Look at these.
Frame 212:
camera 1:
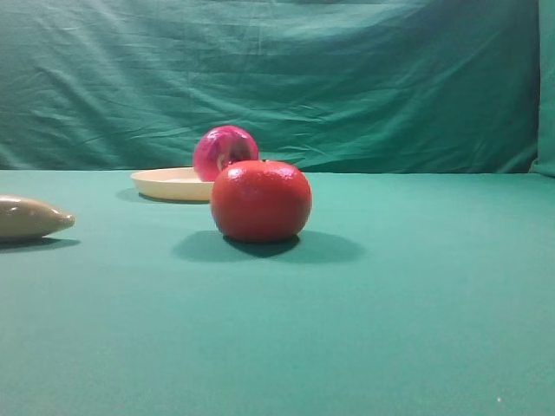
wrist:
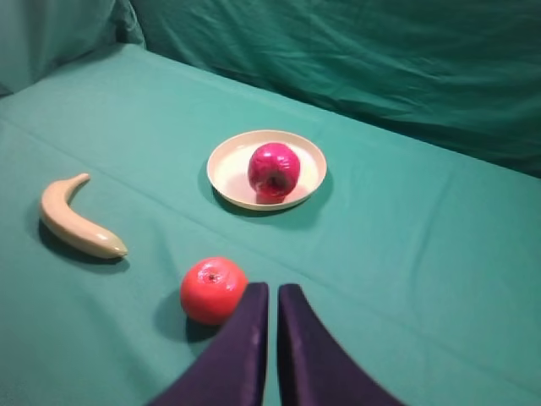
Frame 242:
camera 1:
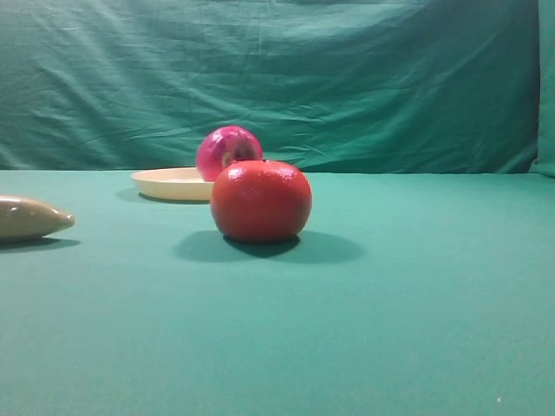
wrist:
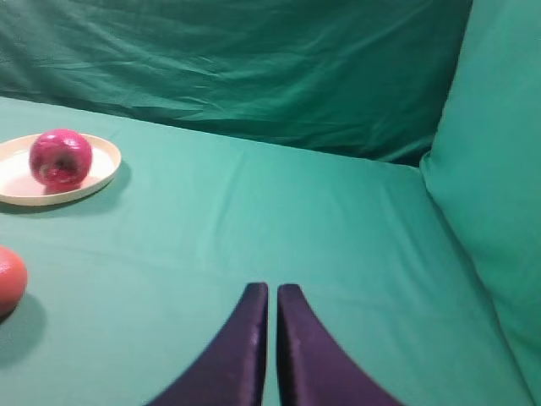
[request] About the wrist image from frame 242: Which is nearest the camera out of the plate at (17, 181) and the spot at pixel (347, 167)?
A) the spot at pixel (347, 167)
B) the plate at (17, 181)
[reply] B
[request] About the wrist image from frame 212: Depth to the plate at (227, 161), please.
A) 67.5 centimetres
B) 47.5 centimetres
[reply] A
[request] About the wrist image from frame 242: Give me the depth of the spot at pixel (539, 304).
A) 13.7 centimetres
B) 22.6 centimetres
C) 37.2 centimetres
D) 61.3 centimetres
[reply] C
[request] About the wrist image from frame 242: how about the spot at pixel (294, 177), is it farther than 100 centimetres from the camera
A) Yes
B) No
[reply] B
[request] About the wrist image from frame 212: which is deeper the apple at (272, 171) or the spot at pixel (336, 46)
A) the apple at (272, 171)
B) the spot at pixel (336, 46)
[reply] B
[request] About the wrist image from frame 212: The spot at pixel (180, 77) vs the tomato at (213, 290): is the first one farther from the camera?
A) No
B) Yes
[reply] B
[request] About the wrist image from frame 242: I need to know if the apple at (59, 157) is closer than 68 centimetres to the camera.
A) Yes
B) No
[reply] A
